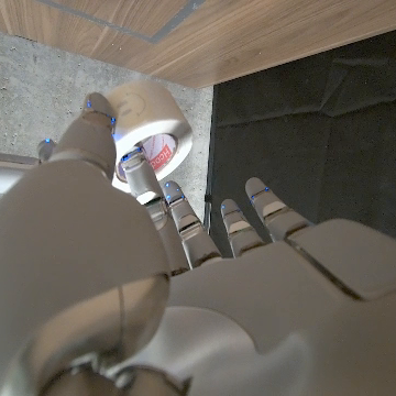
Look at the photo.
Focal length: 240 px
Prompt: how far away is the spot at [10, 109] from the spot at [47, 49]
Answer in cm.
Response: 17 cm

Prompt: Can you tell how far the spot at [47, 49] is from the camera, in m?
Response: 0.58 m

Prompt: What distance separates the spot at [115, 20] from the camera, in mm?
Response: 434 mm

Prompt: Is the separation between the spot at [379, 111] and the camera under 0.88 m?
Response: yes

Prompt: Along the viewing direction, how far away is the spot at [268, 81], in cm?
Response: 62 cm

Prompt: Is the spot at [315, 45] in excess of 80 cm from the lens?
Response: no

